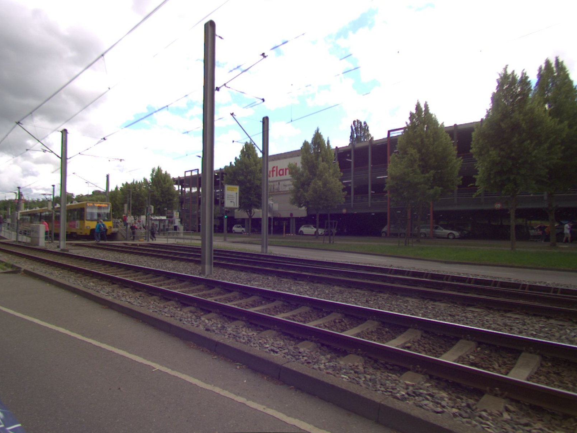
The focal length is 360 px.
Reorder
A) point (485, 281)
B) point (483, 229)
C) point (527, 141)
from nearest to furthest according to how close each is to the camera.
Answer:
point (485, 281) < point (527, 141) < point (483, 229)

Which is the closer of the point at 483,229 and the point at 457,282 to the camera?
the point at 457,282

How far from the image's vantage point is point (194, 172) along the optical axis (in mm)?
67956

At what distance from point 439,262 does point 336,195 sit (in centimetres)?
1186

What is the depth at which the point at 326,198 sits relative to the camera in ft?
102

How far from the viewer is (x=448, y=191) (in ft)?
98.7

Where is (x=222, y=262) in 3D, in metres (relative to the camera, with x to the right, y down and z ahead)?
(-2.32, 1.55, 12.51)

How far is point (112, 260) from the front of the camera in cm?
1403

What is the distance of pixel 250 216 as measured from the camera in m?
44.4

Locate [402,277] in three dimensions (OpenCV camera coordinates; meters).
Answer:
(2.93, 1.53, 9.43)

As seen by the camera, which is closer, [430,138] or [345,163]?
[430,138]

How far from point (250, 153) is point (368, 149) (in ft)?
48.2

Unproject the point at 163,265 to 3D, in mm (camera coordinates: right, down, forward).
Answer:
(-4353, 1650, 12319)

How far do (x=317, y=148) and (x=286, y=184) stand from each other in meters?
14.4

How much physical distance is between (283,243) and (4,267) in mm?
23511

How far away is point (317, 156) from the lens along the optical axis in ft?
121

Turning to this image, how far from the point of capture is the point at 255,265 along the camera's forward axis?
13088 mm

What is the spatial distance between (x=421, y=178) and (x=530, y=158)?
6.43 m

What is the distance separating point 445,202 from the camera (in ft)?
126

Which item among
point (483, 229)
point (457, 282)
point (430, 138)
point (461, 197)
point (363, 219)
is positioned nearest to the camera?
point (457, 282)

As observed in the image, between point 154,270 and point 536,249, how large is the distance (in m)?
22.6

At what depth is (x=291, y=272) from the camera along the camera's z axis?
1019 cm

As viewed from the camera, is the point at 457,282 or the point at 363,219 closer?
the point at 457,282
